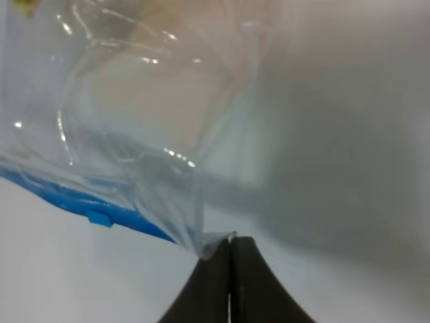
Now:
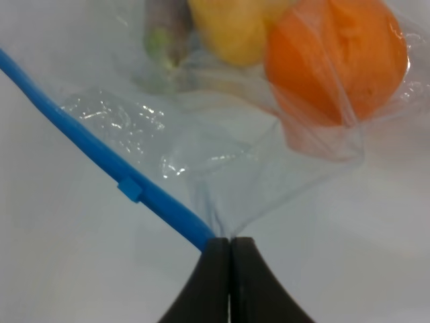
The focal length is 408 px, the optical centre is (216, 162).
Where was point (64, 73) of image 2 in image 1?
out of view
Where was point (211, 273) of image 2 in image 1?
on the gripper
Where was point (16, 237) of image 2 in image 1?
out of view
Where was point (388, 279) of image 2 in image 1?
[410, 186]
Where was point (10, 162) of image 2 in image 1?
out of view
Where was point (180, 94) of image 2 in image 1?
out of view
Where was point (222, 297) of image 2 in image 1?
on the gripper
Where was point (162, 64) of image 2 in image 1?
out of view
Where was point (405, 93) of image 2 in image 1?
out of view
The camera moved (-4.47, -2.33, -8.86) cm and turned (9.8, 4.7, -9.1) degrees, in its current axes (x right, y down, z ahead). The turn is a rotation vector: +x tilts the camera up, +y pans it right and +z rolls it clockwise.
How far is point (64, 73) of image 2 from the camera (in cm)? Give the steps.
Match in image 1: out of view, so can't triangulate
Depth ≈ 32.7 cm
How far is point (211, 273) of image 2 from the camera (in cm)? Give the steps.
Match in image 1: it moves with the camera, so can't triangulate
Depth ≈ 9.4 cm
